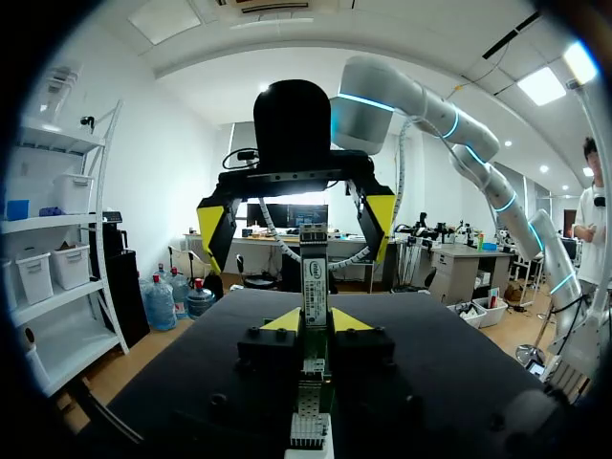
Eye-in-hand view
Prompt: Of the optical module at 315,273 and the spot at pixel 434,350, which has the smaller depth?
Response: The optical module at 315,273

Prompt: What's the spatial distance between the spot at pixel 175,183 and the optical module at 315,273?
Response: About 2.74 m

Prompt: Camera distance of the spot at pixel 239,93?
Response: About 1.94 m

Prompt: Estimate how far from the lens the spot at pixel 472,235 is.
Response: About 2.30 m

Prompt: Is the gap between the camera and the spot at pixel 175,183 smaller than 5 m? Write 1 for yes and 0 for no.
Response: 1

